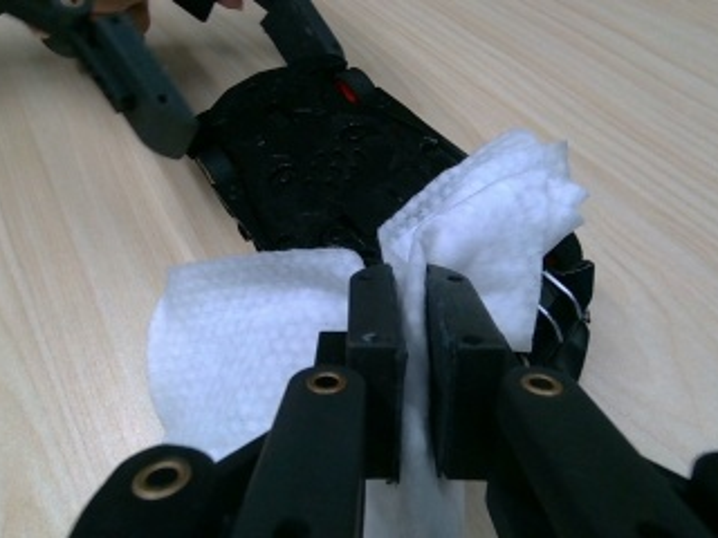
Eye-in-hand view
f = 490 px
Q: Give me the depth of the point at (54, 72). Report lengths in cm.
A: approx. 26.1 centimetres
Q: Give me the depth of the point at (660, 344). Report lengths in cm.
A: approx. 14.3 centimetres
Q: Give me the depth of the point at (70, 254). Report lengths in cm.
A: approx. 18.4 centimetres
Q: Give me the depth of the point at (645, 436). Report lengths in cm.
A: approx. 12.9 centimetres
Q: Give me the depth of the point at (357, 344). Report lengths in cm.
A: approx. 7.2 centimetres
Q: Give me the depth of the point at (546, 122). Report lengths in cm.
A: approx. 20.5 centimetres
